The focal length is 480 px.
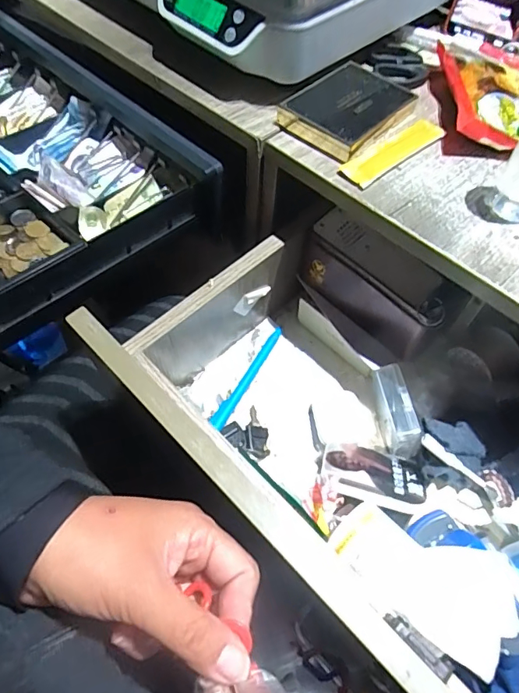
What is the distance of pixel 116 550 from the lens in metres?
0.219

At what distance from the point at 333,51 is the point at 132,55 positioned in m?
0.187

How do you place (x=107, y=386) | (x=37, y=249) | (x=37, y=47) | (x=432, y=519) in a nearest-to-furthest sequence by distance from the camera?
1. (x=432, y=519)
2. (x=37, y=249)
3. (x=107, y=386)
4. (x=37, y=47)

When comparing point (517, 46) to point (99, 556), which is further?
point (517, 46)

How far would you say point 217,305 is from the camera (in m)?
0.497

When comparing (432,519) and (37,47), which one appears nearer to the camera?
(432,519)

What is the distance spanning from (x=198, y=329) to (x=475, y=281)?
0.272 meters

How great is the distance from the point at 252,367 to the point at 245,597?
0.254 meters

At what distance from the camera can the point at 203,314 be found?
1.631 ft

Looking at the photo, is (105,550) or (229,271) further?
(229,271)

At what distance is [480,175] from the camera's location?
14.62 inches

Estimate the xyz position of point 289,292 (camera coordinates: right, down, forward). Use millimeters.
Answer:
(32, -57, 508)

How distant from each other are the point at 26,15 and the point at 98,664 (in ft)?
2.126

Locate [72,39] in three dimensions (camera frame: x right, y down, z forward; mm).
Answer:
(-203, -332, 520)

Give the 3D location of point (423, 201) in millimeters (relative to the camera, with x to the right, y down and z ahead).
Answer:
(120, -106, 352)

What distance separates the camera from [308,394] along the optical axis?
0.468 metres

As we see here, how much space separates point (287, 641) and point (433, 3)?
0.556 meters

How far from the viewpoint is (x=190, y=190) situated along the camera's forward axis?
17.37 inches

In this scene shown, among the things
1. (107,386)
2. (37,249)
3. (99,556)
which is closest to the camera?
(99,556)

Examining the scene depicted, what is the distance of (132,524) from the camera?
0.761 ft

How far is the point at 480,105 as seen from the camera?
0.380 meters

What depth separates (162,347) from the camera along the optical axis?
0.479 m

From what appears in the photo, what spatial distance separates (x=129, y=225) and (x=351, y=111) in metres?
0.207
